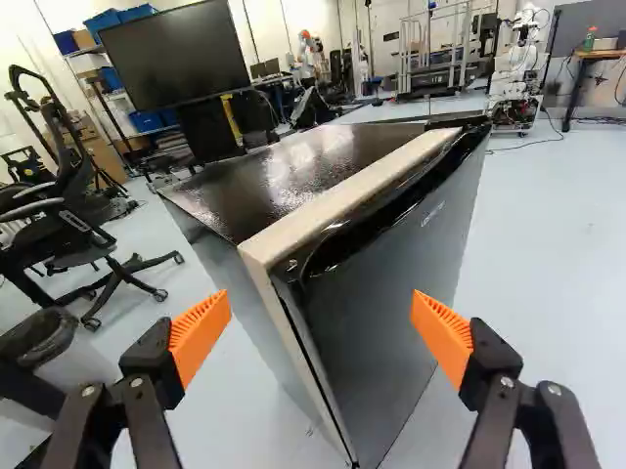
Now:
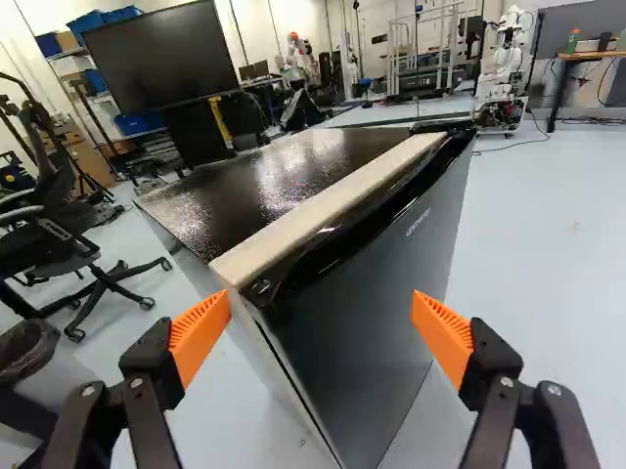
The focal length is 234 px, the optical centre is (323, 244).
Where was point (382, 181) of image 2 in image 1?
[398, 173]
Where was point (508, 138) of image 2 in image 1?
[521, 137]
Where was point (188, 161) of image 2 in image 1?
[200, 158]
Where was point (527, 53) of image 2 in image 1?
[543, 51]
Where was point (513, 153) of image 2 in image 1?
[527, 152]
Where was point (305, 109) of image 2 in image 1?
[315, 107]
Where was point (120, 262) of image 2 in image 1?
[135, 255]
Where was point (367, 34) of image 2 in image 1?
[378, 32]
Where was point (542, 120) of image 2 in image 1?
[557, 119]
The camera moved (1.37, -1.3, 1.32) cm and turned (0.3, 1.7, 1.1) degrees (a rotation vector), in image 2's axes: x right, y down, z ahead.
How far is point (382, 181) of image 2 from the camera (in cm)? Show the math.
Match in image 1: (398, 173)
Lens distortion: small
Corrected for the turn = (398, 173) rotated by (-0.3, -1.7, -1.1) degrees = (389, 174)
Shift in x = 389 − 382 = 7 px, too small to triangulate
Estimated depth ≈ 28.6 cm
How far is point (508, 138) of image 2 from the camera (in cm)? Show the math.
Match in image 1: (521, 137)
Lens distortion: small
Corrected for the turn = (521, 137) rotated by (-0.3, -1.7, -1.1) degrees = (507, 137)
Shift in x = 507 − 508 = -1 px, too small to triangulate
Estimated depth ≈ 263.2 cm
